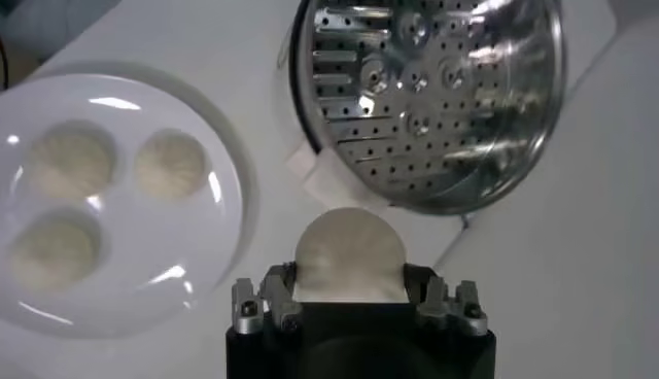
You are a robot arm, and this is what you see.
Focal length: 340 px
- Who is nearer to the camera, the steamer at pixel 432,94 or the point at 451,362?
= point at 451,362
- Who is nearer to the camera, the white plate at pixel 221,237 or the point at 339,141?
= point at 339,141
- Who is nearer to the camera, the point at 309,216 or the point at 356,36?
= point at 356,36
- Estimate the camera's range to the point at 456,45. I need it in millimeters. Number only.
= 405
- What distance is there between the point at 92,351 and the steamer at pixel 432,94 in millimeters? Number only.
= 552
